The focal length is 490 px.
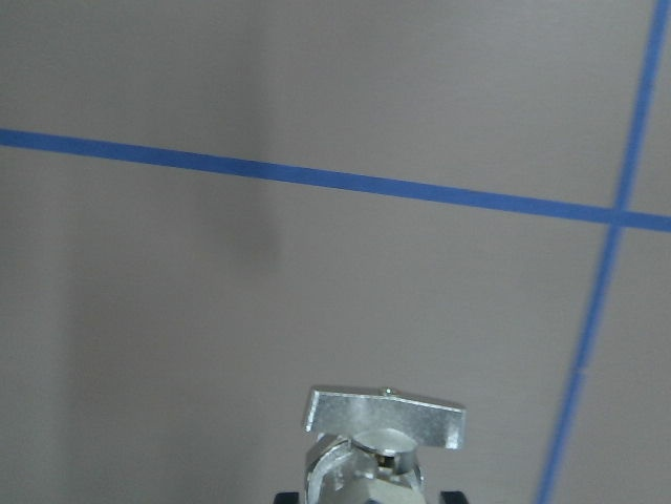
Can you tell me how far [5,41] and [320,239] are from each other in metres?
0.223

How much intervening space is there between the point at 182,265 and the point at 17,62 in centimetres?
15.5

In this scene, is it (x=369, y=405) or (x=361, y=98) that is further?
(x=361, y=98)

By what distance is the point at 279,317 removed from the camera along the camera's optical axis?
31.9cm

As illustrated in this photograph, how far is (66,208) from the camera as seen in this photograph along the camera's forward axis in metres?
0.304

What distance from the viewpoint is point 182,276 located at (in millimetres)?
313

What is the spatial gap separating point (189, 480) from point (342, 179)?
0.229 meters

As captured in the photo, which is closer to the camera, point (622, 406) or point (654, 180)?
point (654, 180)

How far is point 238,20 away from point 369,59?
8.2cm

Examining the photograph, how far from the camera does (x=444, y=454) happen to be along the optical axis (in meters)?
0.336

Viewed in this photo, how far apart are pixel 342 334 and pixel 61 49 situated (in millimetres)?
246

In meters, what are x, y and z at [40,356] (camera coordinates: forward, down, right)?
(0.317, 0.067, -0.193)

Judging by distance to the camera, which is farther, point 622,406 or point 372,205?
point 622,406

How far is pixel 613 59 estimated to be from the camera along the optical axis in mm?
302

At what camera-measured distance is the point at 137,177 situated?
11.93 inches

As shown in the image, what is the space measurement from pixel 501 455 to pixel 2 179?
0.373m

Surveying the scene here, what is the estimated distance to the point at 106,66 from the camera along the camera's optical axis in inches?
11.55

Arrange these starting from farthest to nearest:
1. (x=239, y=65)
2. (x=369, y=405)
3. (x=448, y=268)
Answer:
1. (x=448, y=268)
2. (x=239, y=65)
3. (x=369, y=405)

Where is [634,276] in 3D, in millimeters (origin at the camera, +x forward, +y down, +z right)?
(321, 15, 198)

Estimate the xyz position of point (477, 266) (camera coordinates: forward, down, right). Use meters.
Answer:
(0.317, 0.008, 0.093)

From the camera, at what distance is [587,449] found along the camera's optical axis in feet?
1.111

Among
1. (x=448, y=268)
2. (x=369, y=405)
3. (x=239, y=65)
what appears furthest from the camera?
(x=448, y=268)

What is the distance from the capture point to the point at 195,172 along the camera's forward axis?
304 mm
